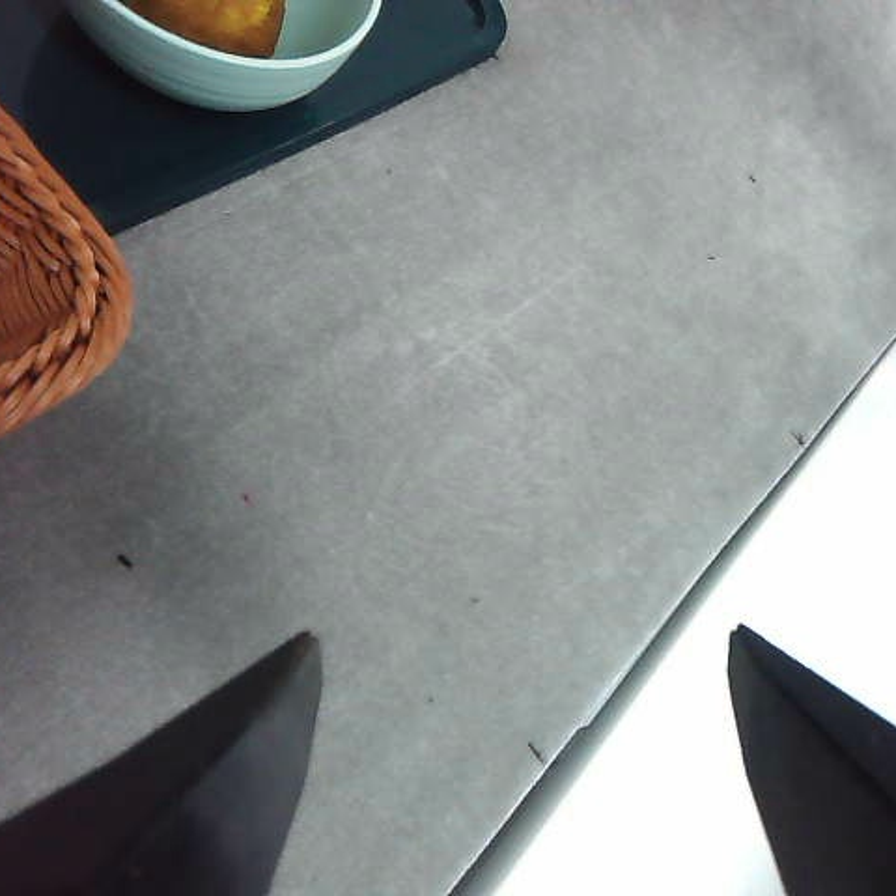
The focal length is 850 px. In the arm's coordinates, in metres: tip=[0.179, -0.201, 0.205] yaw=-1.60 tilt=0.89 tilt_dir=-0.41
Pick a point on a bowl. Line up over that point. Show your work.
Bowl: at (323, 32)
Going straight down, the gripper lands at: (291, 768)
Error right in the picture ≈ -0.028 m (measured in the arm's xy plane; from this camera angle, the point appears right of the landing spot)
Error up in the picture ≈ 0.267 m
Picture right, in the arm's axes = (cos(yaw), sin(yaw)) = (cos(-1.60), sin(-1.60)) = (-0.029, -1.000)
Picture up, in the arm's axes = (-sin(yaw), cos(yaw)) = (1.000, -0.029)
Move = error right * picture right + error up * picture up = -0.028 * (-0.029, -1.000) + 0.267 * (1.000, -0.029) = (0.268, 0.020) m
New position = tip + move = (0.179, -0.201) + (0.268, 0.020) = (0.447, -0.181) m
Length of the move = sqrt(0.268^2 + 0.020^2) = 0.269 m
Lined up to begin with (within 0.02 m)? 0.269 >= 0.02, so no
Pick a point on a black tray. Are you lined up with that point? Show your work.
Black tray: at (137, 154)
Going straight down, the gripper lands at: (291, 768)
Error right in the picture ≈ -0.084 m
Error up in the picture ≈ 0.212 m
Picture right, in the arm's axes = (cos(yaw), sin(yaw)) = (cos(-1.60), sin(-1.60)) = (-0.029, -1.000)
Picture up, in the arm's axes = (-sin(yaw), cos(yaw)) = (1.000, -0.029)
Move = error right * picture right + error up * picture up = -0.084 * (-0.029, -1.000) + 0.212 * (1.000, -0.029) = (0.214, 0.078) m
New position = tip + move = (0.179, -0.201) + (0.214, 0.078) = (0.393, -0.123) m
Length of the move = sqrt(0.214^2 + 0.078^2) = 0.228 m
Lined up (within 0.02 m)? 0.228 >= 0.02, so no
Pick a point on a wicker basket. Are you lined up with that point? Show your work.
Wicker basket: at (21, 279)
Going straight down, the gripper lands at: (291, 768)
Error right in the picture ≈ -0.102 m
Error up in the picture ≈ 0.126 m
Picture right, in the arm's axes = (cos(yaw), sin(yaw)) = (cos(-1.60), sin(-1.60)) = (-0.029, -1.000)
Picture up, in the arm's axes = (-sin(yaw), cos(yaw)) = (1.000, -0.029)
Move = error right * picture right + error up * picture up = -0.102 * (-0.029, -1.000) + 0.126 * (1.000, -0.029) = (0.129, 0.098) m
New position = tip + move = (0.179, -0.201) + (0.129, 0.098) = (0.308, -0.103) m
Length of the move = sqrt(0.129^2 + 0.098^2) = 0.162 m
Lined up (within 0.02 m)? 0.162 >= 0.02, so no
